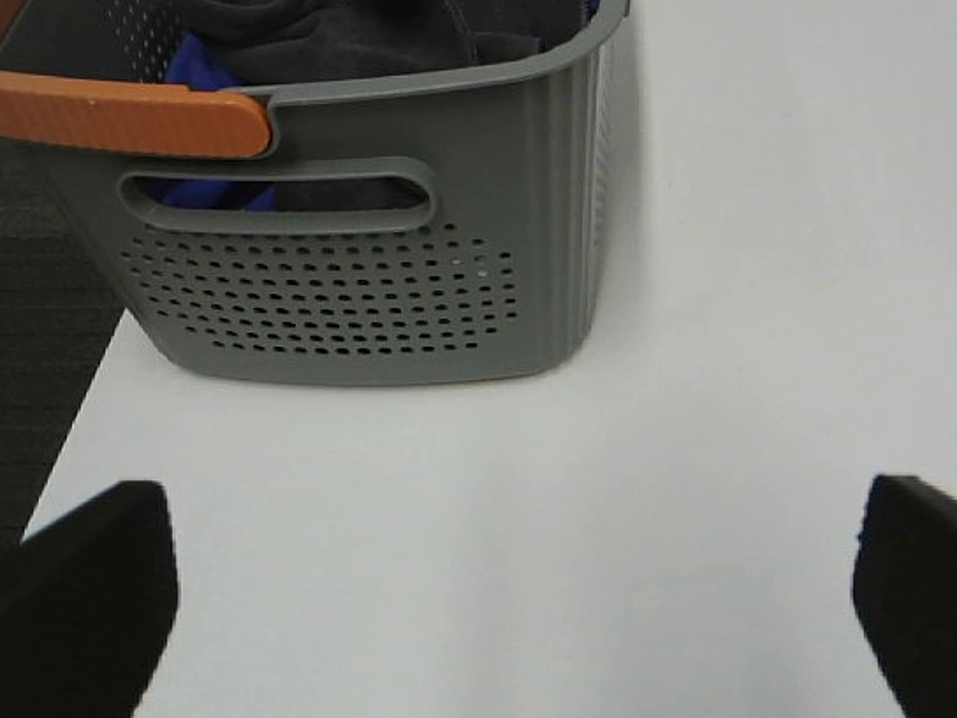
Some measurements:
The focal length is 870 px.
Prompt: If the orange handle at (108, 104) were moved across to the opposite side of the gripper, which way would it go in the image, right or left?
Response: right

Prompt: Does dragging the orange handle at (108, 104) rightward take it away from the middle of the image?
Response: no

